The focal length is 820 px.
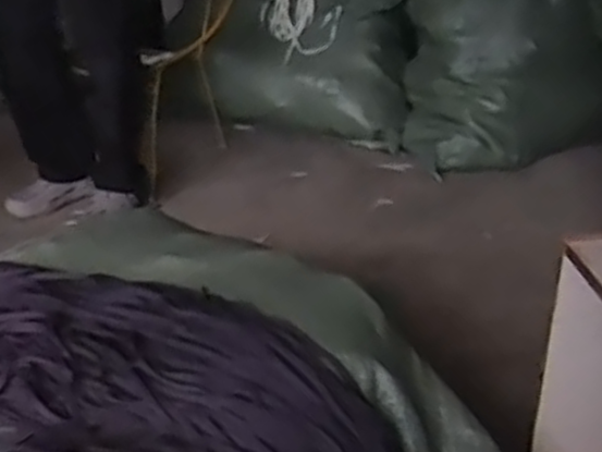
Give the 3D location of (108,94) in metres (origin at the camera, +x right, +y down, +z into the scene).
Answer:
(-0.474, -0.322, 2.107)

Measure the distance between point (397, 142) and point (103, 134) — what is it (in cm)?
105.9

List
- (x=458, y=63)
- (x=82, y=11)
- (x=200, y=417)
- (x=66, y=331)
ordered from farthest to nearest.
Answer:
(x=458, y=63)
(x=82, y=11)
(x=66, y=331)
(x=200, y=417)

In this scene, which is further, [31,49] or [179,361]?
[31,49]

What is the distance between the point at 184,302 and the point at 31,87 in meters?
1.409

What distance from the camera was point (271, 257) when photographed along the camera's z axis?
1.089 meters

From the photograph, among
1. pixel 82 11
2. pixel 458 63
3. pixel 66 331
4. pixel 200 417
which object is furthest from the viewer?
pixel 458 63

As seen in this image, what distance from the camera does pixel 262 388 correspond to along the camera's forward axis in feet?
2.693

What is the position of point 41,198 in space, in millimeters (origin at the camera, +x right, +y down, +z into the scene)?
(-676, -67, 2219)

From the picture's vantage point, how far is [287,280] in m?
1.029

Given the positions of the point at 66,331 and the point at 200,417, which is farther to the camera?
the point at 66,331

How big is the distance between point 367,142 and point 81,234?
1.686m

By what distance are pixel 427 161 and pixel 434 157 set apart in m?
0.029

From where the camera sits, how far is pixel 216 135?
9.194ft

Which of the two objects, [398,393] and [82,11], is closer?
[398,393]

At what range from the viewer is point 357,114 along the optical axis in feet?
8.947

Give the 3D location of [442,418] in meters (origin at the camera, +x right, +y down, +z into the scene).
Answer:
(0.181, 0.246, 1.020)

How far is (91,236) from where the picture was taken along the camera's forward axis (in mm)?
1192

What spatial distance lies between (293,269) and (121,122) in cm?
120.7

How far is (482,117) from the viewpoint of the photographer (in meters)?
2.776

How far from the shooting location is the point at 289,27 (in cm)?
279.2

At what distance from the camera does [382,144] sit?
9.218 feet
